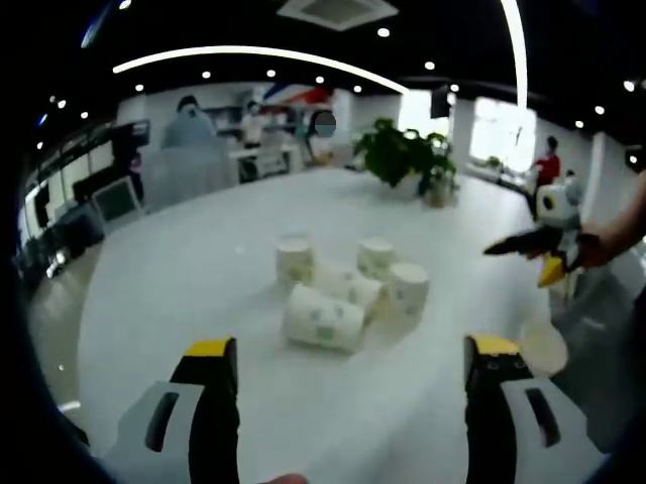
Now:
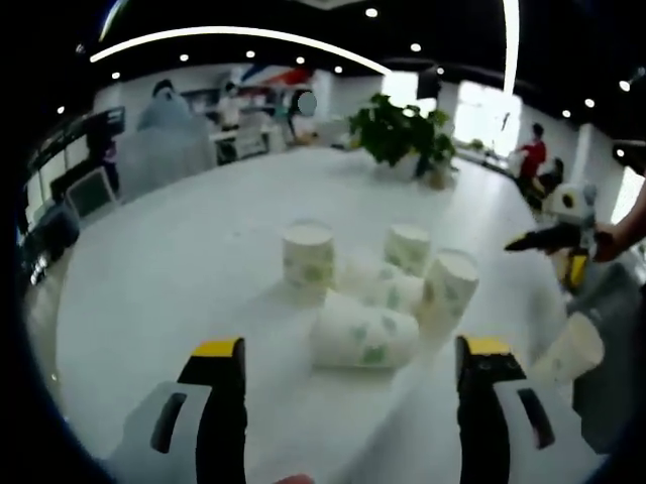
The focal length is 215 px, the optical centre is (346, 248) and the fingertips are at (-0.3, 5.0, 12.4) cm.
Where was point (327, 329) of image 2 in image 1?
[293, 312]
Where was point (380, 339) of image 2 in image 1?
[330, 321]
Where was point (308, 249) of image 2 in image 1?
[291, 255]
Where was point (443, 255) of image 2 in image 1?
[403, 263]
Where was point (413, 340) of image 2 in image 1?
[358, 325]
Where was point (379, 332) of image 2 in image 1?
[330, 316]
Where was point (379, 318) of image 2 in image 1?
[332, 306]
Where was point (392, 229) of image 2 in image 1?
[362, 242]
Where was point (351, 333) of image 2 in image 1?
[308, 315]
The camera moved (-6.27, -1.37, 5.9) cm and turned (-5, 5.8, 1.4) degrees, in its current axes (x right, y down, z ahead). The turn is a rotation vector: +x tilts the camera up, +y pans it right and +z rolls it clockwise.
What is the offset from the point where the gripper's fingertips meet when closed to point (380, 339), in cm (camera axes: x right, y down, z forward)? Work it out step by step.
In image 1: (330, 321)
Lens distortion: small
Corrected for the turn = (330, 321) rotated by (5, -5.8, -1.4) degrees = (310, 302)
Parallax in x = 310 − 380 = -70 px
Pixels from centre = 310 − 346 = -36 px
Depth = (focal length × move right − pixels from centre × move ahead) / parallax = (215 × (-6.27) − (-36) × 5.9) / (-70) = (-1348.05 − (-212.4)) / (-70) = -1135.65 / (-70) = 16.2 cm
Right of the camera ≈ 2.8 cm
Down from the camera ≈ 7.5 cm
Offset = (right, down, depth) − fingertips = (2.8, 7.5, 16.2) − (-0.3, 5.0, 12.4) = (3.1, 2.5, 3.8) cm
Between the fingers? no
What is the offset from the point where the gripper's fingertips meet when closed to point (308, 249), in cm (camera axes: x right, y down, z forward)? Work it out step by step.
In image 1: (291, 255)
Lens distortion: small
Corrected for the turn = (291, 255) rotated by (5, -5.8, -1.4) degrees = (267, 238)
Parallax in x = 267 − 308 = -41 px
Pixels from centre = 267 − 346 = -79 px
Depth = (focal length × move right − pixels from centre × move ahead) / parallax = (215 × (-6.27) − (-79) × 5.9) / (-41) = (-1348.05 − (-466.1)) / (-41) = -881.95 / (-41) = 21.5 cm
Right of the camera = (x − centre x) × depth / focal length = (308 − 346) × 21.5 / 215 = -3.8 cm
Down from the camera = (y − centre y) × depth / focal length = (249 − 248) × 21.5 / 215 = 0.1 cm
Offset = (right, down, depth) − fingertips = (-3.8, 0.1, 21.5) − (-0.3, 5.0, 12.4) = (-3.5, -4.9, 9.1) cm
Between the fingers? no
